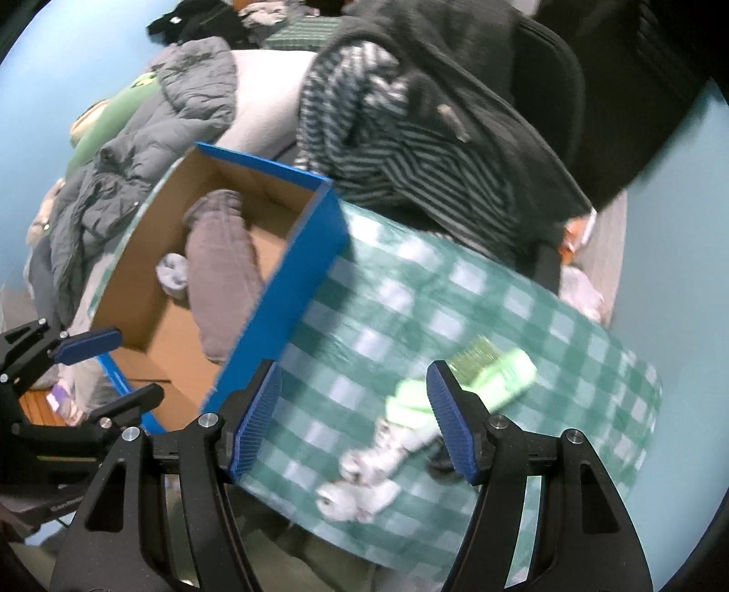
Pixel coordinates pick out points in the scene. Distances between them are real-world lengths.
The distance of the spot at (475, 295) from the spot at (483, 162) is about 24.8 centimeters.
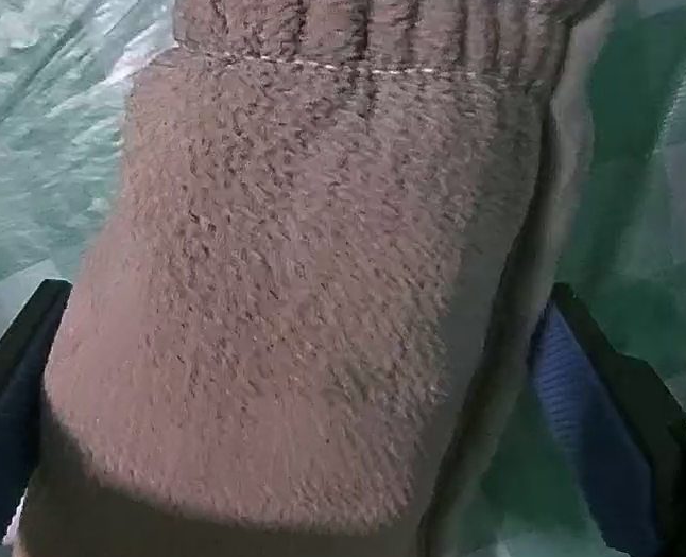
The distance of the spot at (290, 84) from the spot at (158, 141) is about 2.0 centimeters.
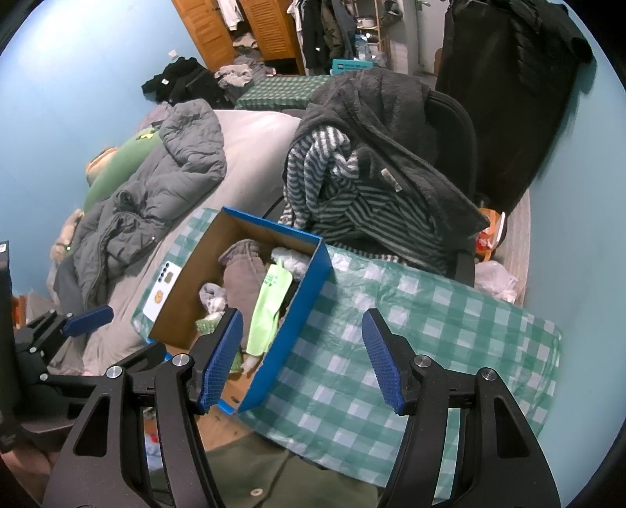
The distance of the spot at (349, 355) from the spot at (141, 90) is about 237.0 centimeters.
